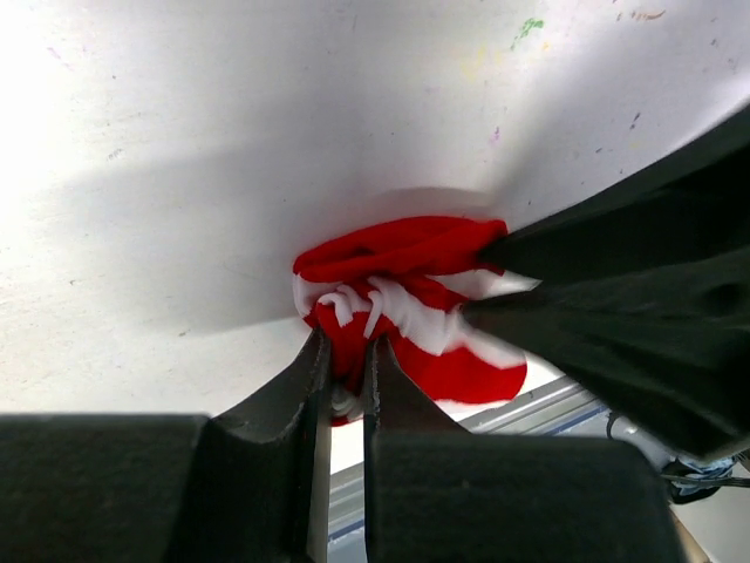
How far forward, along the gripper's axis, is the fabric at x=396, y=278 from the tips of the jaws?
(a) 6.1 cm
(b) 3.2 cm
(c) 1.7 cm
c
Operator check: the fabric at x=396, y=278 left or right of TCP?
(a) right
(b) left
a
